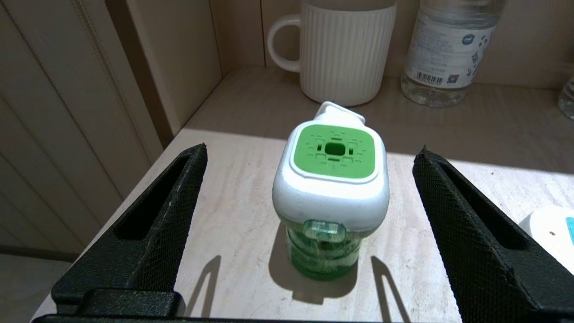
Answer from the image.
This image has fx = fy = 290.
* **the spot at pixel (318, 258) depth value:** 0.156 m.
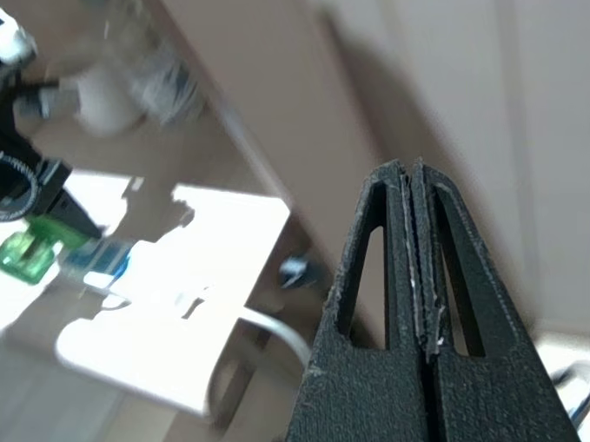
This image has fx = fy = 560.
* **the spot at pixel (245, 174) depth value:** 0.627 m.
